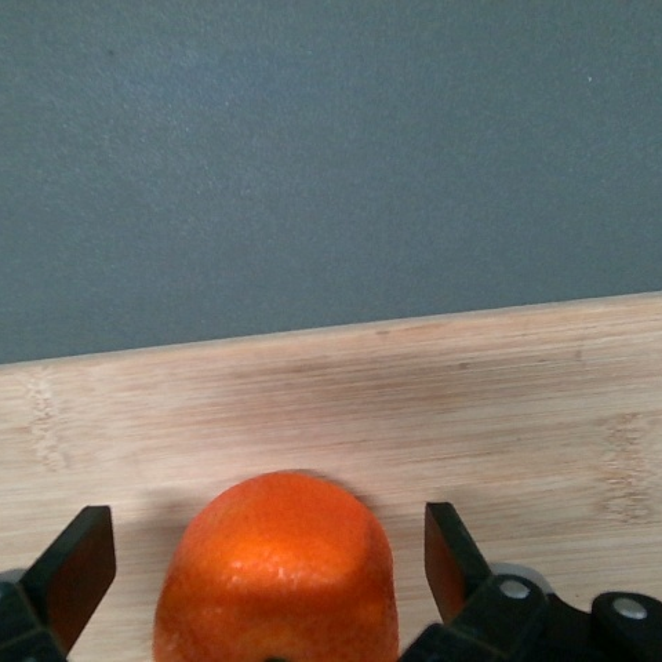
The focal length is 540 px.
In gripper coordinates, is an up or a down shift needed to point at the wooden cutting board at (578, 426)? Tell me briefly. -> The gripper should go up.
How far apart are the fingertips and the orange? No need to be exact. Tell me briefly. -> My estimate: 37 millimetres.
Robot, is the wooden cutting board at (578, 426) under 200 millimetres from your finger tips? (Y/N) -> Y
